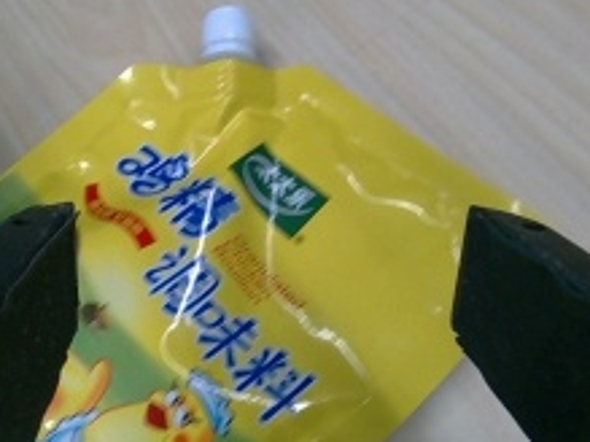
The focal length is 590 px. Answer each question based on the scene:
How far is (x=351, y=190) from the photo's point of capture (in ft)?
0.65

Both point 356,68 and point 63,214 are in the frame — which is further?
point 356,68

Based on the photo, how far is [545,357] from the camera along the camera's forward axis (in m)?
0.08

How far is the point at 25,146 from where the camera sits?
222mm

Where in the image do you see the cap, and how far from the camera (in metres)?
(227, 33), 0.212 metres

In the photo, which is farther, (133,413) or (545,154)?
(545,154)

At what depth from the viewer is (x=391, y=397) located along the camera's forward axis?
0.573 ft

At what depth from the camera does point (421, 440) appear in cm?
18.3

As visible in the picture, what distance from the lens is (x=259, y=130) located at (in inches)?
8.14

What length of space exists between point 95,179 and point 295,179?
0.07m

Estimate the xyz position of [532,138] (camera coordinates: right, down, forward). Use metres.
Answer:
(0.084, -0.030, 0.224)

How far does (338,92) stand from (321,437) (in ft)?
0.38

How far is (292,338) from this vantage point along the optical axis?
0.587 feet

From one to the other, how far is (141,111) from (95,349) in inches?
3.51

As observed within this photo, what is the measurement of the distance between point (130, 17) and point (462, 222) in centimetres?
16.3

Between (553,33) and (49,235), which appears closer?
(49,235)

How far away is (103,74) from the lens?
23.6 cm

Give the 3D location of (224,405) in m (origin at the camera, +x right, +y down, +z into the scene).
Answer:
(-0.020, 0.052, 0.165)
